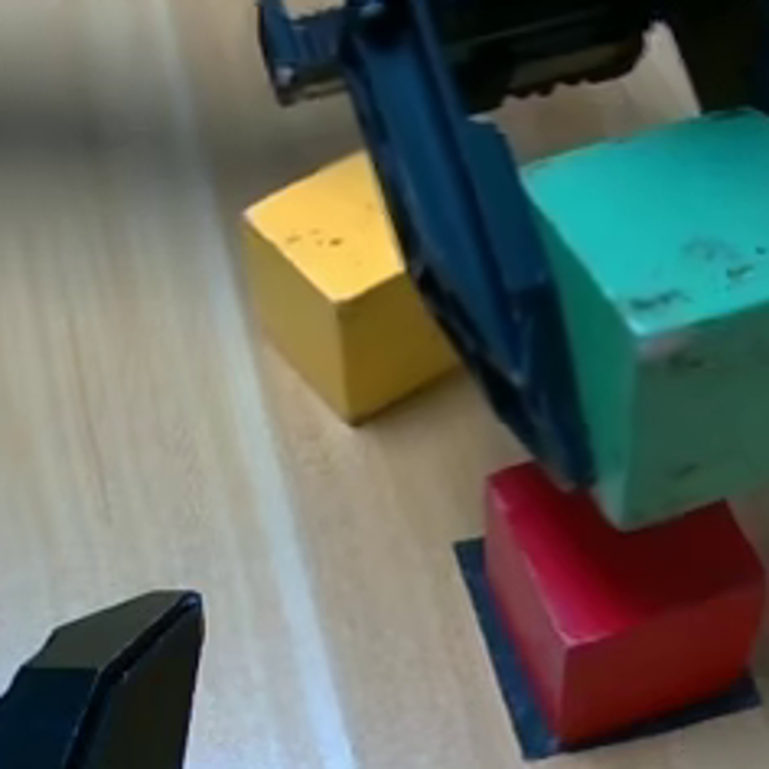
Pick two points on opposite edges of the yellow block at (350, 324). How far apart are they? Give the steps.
True span ~ 5.2 cm
Endpoints: (291, 190), (385, 404)
Span in the image = sqrt((385 - 291)**2 + (404 - 190)**2) = 234 px
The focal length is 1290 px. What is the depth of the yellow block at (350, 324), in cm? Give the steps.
Depth = focal length * true span / span in the image = 1290 * 5.2 / 234 = 28.7 cm
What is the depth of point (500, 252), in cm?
19.0
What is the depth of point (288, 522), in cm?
28.2
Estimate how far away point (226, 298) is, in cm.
32.2
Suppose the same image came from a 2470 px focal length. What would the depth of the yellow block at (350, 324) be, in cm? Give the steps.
Depth = focal length * true span / span in the image = 2470 * 5.2 / 234 = 54.9 cm
